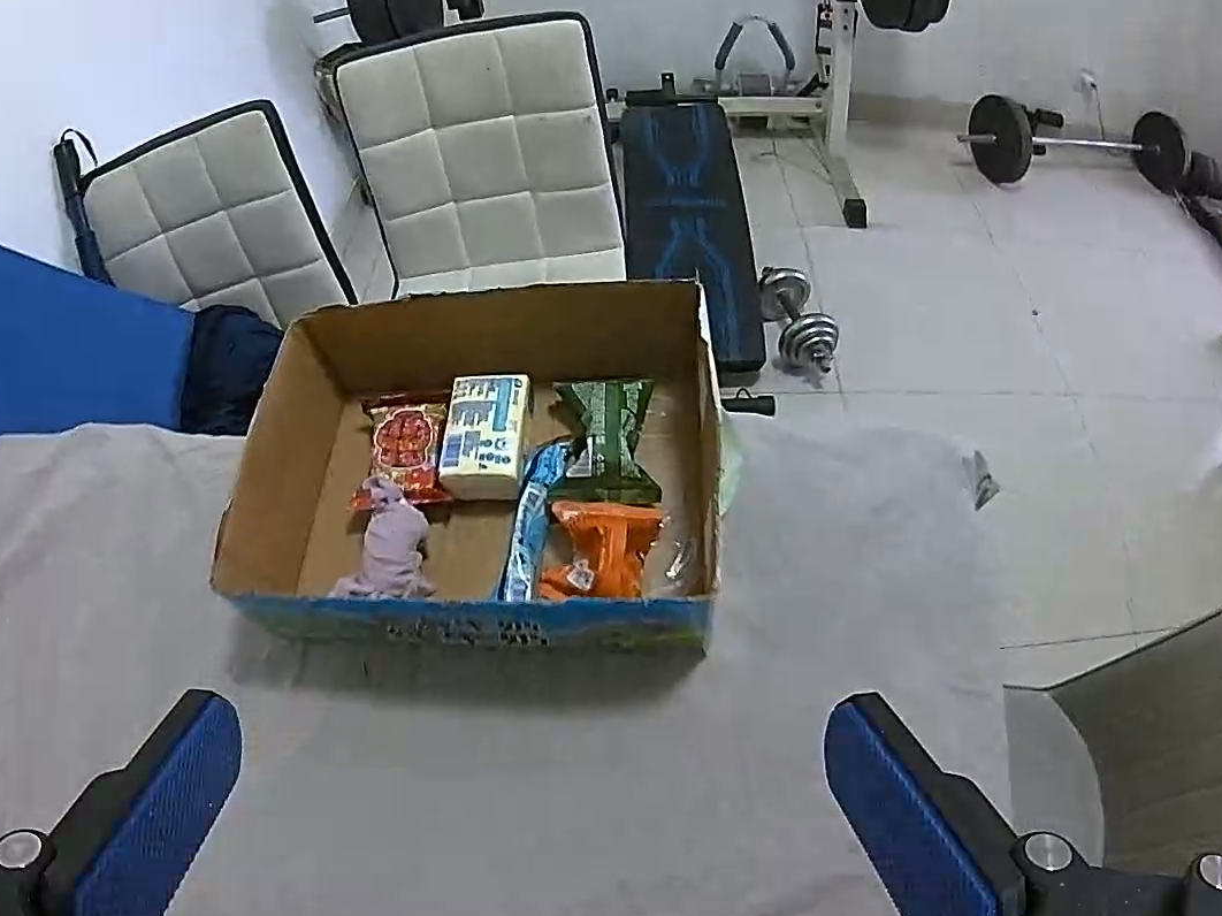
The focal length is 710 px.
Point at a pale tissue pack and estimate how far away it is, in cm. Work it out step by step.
Position in the image: (486, 449)
Edge pixels: (480, 501), (486, 375)
Span in pixels = √((486 − 480)² + (501 − 375)²) = 126 px
Actual span ≈ 9.9 cm
Depth = focal length × actual span ÷ span in pixels = 710 × 9.9 ÷ 126 = 55.8 cm
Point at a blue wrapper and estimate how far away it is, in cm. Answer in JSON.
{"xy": [528, 534], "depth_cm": 50.5}
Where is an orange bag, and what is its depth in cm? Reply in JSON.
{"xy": [608, 546], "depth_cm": 45.9}
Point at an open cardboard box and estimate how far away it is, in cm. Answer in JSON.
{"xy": [257, 497], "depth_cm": 49.4}
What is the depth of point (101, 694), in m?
0.520
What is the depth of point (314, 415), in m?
0.578
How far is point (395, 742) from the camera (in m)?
0.467
